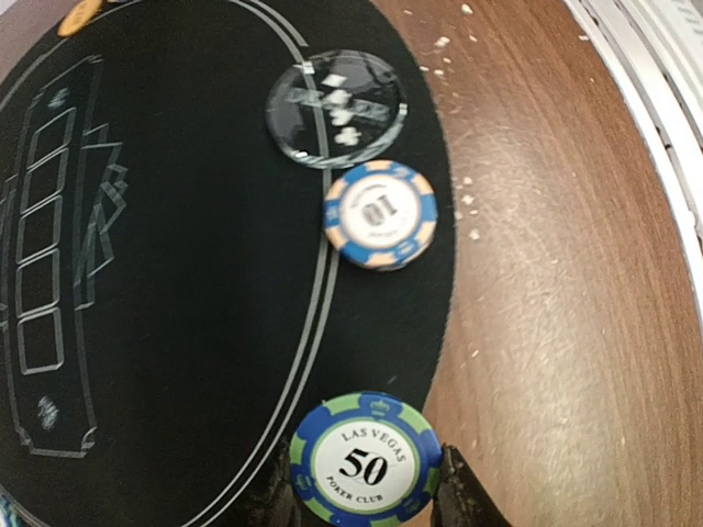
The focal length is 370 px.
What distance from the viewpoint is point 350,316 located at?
5.50 inches

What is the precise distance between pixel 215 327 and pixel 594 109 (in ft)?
0.668

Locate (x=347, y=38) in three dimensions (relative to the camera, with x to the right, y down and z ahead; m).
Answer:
(-0.007, -0.120, 0.163)

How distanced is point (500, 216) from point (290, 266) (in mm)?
87

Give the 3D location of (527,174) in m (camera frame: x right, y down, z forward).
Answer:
(0.071, -0.043, 0.143)

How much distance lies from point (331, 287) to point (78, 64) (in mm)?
271

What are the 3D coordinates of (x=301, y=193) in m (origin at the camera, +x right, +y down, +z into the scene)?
(-0.025, -0.034, 0.151)

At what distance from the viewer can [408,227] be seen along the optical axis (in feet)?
0.424

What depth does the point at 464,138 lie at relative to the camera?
149 mm

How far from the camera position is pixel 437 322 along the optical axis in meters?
0.135

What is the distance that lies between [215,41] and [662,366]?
11.23 inches

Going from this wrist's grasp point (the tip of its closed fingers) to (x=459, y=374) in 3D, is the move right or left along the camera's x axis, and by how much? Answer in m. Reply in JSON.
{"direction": "right", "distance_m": 0.036}

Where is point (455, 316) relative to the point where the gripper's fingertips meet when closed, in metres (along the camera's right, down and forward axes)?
(0.035, -0.037, 0.045)

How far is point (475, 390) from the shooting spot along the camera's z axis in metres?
0.132

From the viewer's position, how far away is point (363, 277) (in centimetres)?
14.2

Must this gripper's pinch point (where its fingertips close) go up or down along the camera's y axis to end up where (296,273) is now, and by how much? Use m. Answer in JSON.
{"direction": "up", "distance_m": 0.053}

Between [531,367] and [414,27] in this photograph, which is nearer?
[531,367]

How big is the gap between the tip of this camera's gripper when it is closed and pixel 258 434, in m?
0.062

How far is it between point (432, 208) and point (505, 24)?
0.126m

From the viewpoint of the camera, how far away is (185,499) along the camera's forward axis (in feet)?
0.441

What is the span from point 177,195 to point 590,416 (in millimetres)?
208

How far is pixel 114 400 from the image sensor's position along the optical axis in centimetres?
14.6

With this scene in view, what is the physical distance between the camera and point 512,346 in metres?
0.133

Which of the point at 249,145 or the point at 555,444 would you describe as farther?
the point at 249,145
